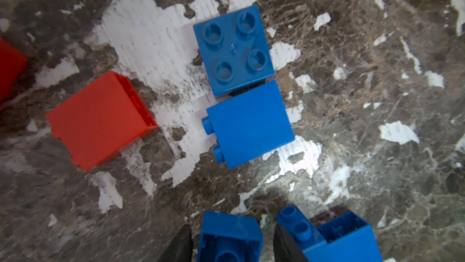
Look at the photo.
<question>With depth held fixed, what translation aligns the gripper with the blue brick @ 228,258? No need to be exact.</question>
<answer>Left: 0 cm, then down: 1 cm.</answer>
